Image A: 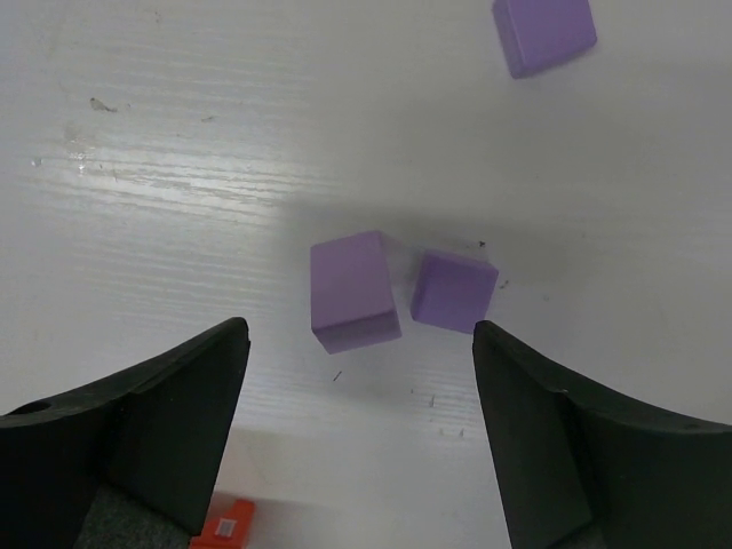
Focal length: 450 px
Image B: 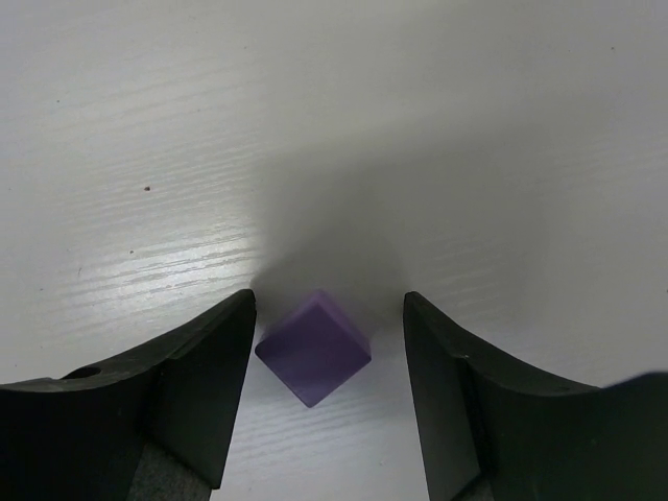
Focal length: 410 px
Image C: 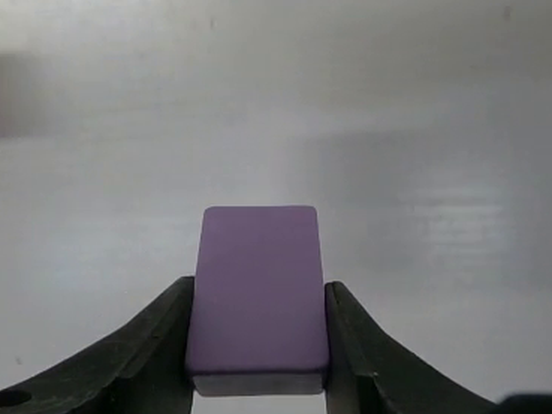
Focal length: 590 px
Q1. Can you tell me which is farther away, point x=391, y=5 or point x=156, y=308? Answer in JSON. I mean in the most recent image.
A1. {"answer": "point x=391, y=5"}

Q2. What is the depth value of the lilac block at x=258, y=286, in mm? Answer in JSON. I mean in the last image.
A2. {"answer_mm": 138}

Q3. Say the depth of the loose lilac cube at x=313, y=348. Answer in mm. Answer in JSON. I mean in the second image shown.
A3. {"answer_mm": 138}

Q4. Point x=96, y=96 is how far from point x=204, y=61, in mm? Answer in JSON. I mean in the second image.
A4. {"answer_mm": 39}

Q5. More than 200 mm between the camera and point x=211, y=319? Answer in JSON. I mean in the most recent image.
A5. {"answer": false}

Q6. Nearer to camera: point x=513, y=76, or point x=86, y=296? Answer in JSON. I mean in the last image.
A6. {"answer": "point x=513, y=76"}

